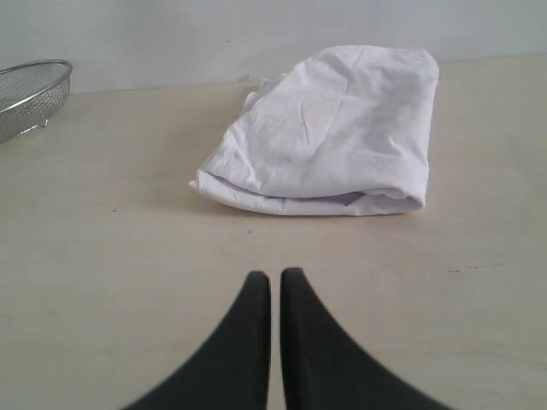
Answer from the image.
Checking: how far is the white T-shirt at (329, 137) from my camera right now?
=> roughly 43.3 centimeters
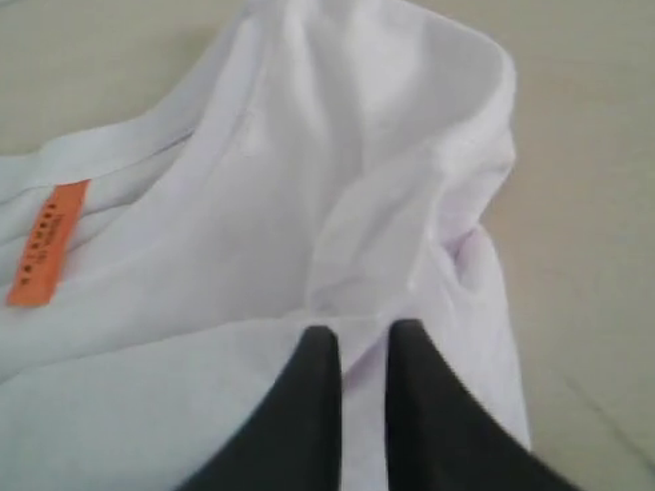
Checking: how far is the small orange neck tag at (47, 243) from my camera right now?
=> roughly 22.7 centimeters
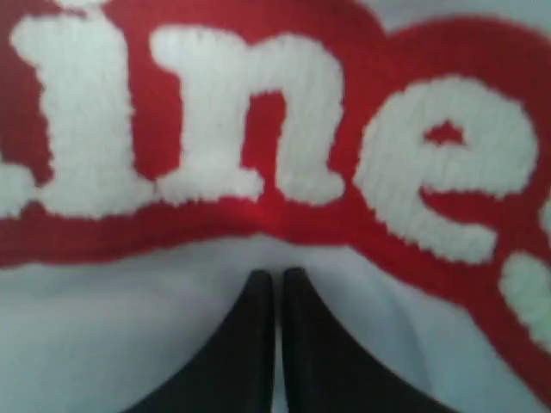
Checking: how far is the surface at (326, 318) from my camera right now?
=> roughly 9.0 centimeters
